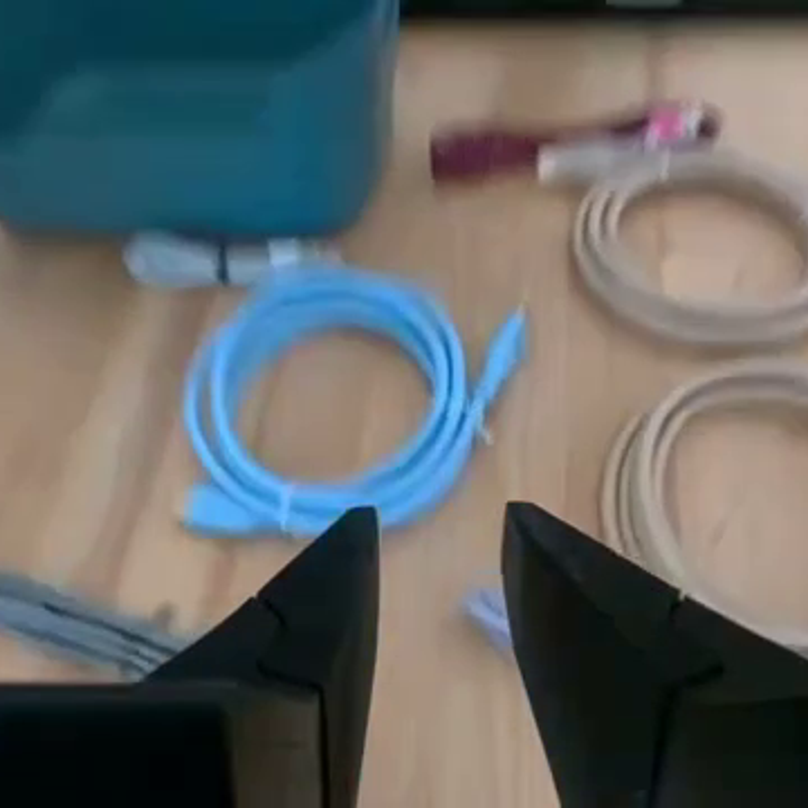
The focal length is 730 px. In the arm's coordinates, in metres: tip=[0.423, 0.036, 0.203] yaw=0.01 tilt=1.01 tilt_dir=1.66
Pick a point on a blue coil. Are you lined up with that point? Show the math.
Blue coil: at (328, 405)
Spot straight below the gripper: (461, 775)
Error right in the picture ≈ -0.051 m
Error up in the picture ≈ 0.162 m
Picture right, in the arm's axes = (cos(yaw), sin(yaw)) = (cos(0.01), sin(0.01)) = (1.000, 0.010)
Picture up, in the arm's axes = (-sin(yaw), cos(yaw)) = (-0.010, 1.000)
Move = error right * picture right + error up * picture up = -0.051 * (1.000, 0.010) + 0.162 * (-0.010, 1.000) = (-0.053, 0.161) m
New position = tip + move = (0.423, 0.036) + (-0.053, 0.161) = (0.370, 0.197) m
Distance to move = sqrt((-0.053)^2 + 0.161^2) = 0.169 m
Lined up (within 0.02 m)? 0.169 >= 0.02, so no
